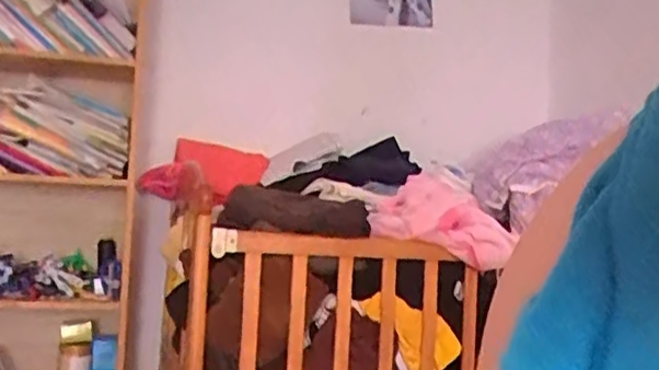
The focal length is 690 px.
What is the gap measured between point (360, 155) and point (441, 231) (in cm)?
59.6

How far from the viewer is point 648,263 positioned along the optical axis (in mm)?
205

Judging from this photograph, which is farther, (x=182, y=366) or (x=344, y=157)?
(x=344, y=157)

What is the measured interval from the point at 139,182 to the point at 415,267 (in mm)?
766

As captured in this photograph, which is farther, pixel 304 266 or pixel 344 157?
pixel 344 157

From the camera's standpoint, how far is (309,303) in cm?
131.2

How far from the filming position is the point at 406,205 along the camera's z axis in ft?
4.66

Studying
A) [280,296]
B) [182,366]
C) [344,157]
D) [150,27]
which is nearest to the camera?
[280,296]

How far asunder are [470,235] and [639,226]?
1.18 meters

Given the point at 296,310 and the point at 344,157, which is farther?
the point at 344,157

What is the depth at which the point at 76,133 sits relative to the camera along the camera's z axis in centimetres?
162.4

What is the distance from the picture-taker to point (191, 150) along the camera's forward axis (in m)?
1.72

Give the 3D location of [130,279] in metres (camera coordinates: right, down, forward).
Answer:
(-0.483, 0.230, 1.687)

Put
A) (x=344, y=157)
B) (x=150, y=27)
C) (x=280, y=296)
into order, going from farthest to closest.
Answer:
1. (x=344, y=157)
2. (x=150, y=27)
3. (x=280, y=296)

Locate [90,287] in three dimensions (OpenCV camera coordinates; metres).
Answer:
(-0.556, 0.238, 1.614)

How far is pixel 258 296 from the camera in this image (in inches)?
49.92

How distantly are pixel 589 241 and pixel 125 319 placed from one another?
1586 mm

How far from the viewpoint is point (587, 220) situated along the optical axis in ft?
0.71

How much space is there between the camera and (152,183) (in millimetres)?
1768

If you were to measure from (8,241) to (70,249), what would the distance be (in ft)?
0.64

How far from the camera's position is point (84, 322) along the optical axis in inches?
65.06

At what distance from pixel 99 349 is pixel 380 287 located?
2.367 feet

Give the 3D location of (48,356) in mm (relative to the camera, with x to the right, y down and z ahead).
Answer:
(-691, 422, 1710)
